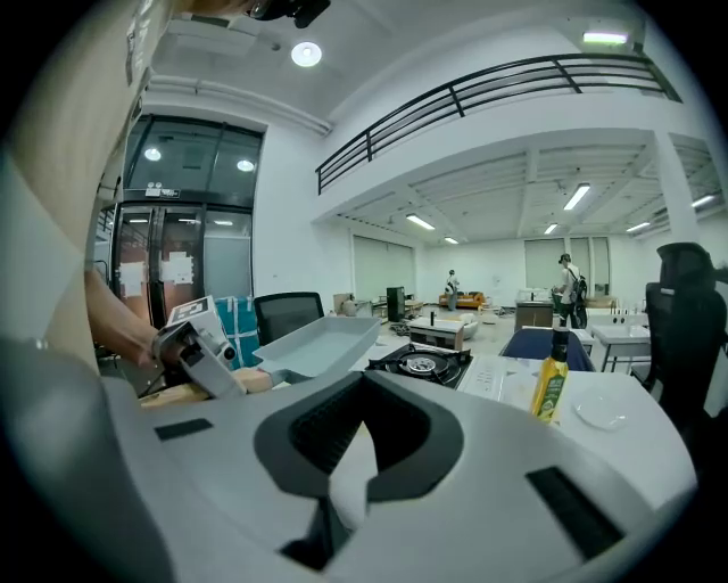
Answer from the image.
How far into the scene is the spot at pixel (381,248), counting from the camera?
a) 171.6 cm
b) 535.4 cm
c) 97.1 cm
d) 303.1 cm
b)
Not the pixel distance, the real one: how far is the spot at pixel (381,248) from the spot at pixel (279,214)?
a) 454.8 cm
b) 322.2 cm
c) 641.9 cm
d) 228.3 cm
b)
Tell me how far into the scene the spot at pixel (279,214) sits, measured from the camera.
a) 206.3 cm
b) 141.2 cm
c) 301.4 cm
c)
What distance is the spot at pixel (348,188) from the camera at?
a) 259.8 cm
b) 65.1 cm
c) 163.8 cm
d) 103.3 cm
a)
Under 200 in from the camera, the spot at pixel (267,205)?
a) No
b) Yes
b)
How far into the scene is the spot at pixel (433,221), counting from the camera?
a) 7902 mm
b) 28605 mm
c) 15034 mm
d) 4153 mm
d)
